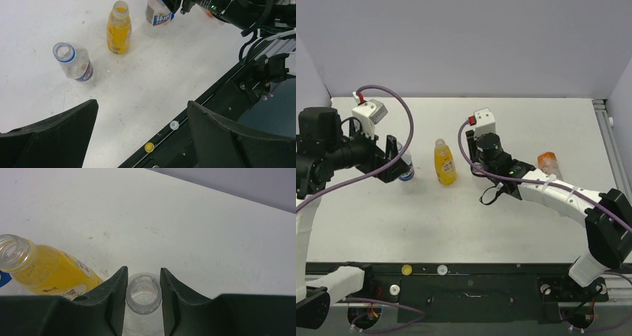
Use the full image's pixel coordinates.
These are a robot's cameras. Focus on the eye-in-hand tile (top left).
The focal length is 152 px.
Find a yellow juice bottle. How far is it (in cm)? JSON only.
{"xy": [119, 29], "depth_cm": 31.9}
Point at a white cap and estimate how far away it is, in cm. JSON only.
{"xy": [174, 124], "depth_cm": 50.5}
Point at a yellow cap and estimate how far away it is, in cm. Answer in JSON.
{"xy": [149, 147], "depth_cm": 48.0}
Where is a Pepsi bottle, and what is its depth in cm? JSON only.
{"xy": [71, 64], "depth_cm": 25.2}
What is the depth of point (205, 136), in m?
0.104
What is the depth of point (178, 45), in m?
0.536
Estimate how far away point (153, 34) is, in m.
0.517
